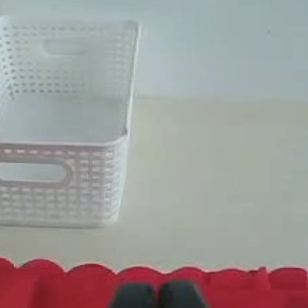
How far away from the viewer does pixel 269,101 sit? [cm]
71.1 centimetres or so.
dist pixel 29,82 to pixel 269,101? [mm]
I get 249 millimetres.
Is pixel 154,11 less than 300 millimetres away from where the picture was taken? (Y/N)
N
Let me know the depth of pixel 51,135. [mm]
The camera is 647 millimetres from pixel 51,135.
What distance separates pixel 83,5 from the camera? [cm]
Close to 65.9 centimetres.
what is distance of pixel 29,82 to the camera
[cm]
Around 68.5 centimetres.
